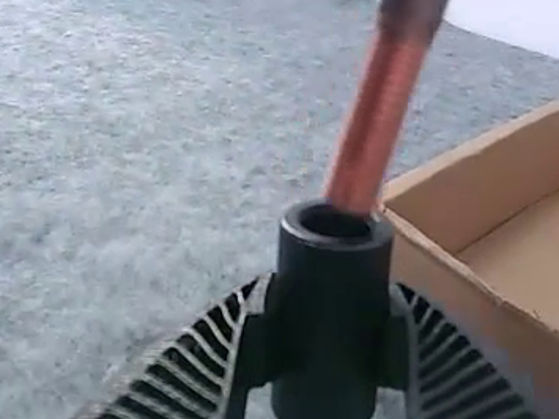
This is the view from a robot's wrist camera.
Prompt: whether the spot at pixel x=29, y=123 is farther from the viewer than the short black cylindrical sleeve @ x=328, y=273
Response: yes

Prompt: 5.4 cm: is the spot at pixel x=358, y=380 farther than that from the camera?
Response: yes

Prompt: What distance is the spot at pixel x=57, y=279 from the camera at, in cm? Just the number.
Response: 25.4

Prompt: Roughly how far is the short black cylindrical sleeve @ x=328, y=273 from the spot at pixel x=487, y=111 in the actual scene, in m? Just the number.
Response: 0.287

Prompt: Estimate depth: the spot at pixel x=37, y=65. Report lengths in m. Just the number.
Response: 0.395

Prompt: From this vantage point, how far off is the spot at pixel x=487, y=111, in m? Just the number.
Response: 0.372

